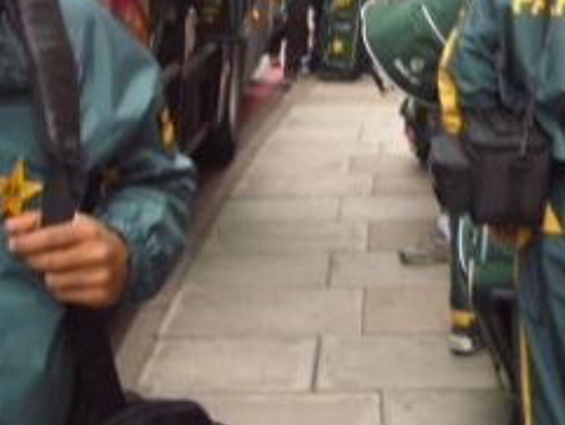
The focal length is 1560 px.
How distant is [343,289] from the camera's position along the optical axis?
272 inches

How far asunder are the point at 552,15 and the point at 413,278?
12.5ft

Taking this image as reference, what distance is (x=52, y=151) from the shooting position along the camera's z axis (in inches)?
76.4

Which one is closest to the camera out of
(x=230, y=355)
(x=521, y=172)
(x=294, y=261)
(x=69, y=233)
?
(x=69, y=233)

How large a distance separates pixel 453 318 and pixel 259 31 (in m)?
6.32

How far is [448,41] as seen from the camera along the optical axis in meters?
3.87

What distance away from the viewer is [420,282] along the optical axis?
698 centimetres

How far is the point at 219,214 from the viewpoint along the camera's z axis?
8.47 m

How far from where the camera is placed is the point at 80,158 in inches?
77.2

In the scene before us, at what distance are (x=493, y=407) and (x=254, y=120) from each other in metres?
6.86

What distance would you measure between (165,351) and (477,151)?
114 inches

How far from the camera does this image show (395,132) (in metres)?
11.2

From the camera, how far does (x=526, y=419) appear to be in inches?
142

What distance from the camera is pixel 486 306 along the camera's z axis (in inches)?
166

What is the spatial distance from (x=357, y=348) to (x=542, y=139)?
280cm

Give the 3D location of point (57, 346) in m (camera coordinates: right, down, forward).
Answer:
(-0.29, 0.17, 2.05)

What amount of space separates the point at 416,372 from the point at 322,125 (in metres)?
6.08

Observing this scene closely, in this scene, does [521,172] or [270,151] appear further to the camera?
[270,151]

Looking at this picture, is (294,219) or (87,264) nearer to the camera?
(87,264)

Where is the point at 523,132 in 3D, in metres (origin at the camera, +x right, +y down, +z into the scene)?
(0.52, -0.17, 3.33)

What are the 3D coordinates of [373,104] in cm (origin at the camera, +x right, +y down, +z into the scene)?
(75, -89, 1281)

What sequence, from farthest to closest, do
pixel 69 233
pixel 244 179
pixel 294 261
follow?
pixel 244 179 > pixel 294 261 > pixel 69 233
